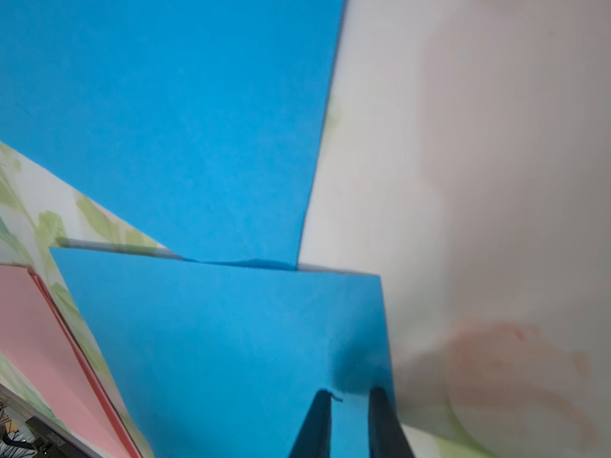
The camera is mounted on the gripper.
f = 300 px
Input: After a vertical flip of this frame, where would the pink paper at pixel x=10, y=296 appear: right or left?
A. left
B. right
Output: A.
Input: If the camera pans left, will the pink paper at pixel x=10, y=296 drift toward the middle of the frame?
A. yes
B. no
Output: A.
